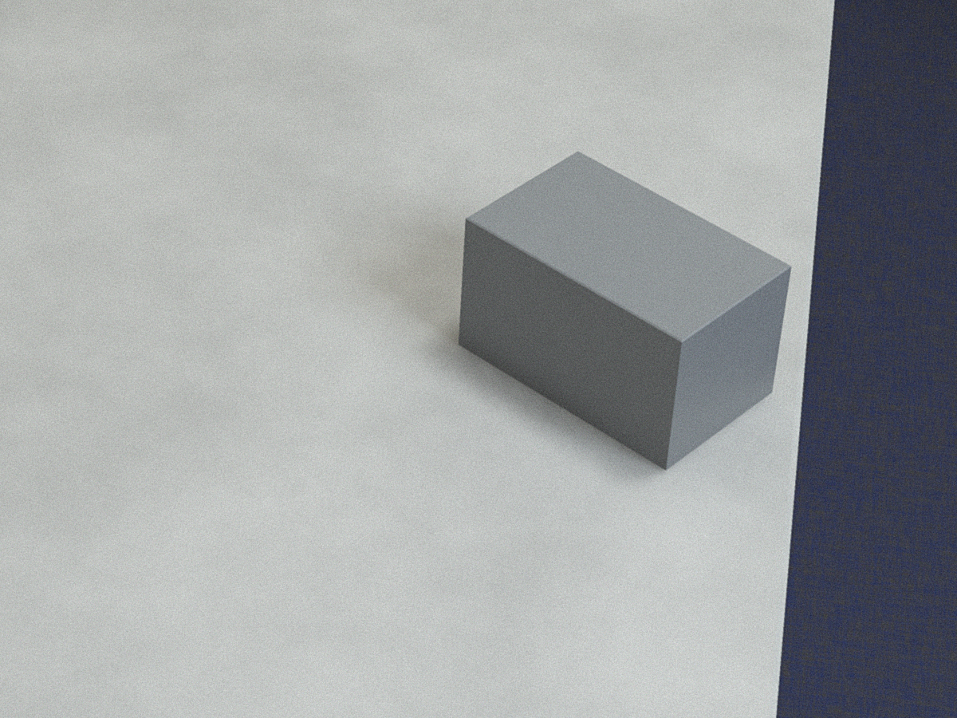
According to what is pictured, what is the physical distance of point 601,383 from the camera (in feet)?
2.576

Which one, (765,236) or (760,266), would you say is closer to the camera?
(760,266)

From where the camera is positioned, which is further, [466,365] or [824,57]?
[824,57]

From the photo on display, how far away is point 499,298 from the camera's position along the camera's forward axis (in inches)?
31.52

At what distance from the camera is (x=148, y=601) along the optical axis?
0.729 meters

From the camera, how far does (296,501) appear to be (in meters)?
0.765

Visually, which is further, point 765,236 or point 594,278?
point 765,236

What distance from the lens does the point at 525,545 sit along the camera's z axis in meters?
0.755

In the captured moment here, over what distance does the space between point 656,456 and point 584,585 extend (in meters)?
0.058

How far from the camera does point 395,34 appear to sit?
968 mm

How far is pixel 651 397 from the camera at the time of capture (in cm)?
77.3

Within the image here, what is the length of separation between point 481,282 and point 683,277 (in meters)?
0.066

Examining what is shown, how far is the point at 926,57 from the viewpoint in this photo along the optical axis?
2.484 m

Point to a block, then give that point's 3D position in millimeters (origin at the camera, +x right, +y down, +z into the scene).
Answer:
(622, 307), at (42, -15, 764)

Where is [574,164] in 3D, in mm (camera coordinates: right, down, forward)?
(30, -61, 819)

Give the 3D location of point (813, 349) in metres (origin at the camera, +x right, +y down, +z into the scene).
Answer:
(0.272, -0.007, 2.124)

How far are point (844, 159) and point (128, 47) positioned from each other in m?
1.463

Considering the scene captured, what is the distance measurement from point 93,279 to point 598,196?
0.167 meters
